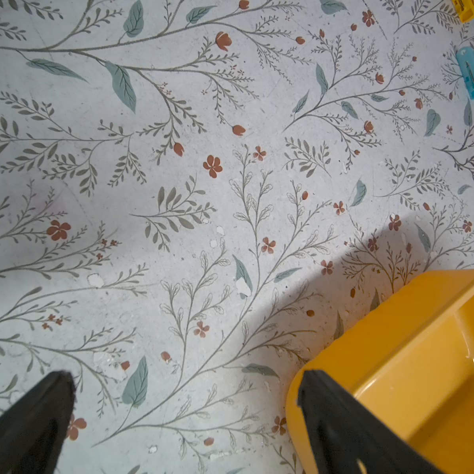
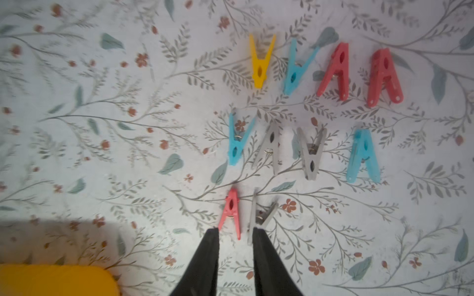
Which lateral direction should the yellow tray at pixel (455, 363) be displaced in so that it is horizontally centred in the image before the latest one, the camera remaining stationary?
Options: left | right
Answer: left
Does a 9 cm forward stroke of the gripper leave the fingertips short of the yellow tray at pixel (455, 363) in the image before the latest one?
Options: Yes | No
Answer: Yes
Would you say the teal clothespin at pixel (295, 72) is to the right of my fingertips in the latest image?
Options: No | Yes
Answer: Yes
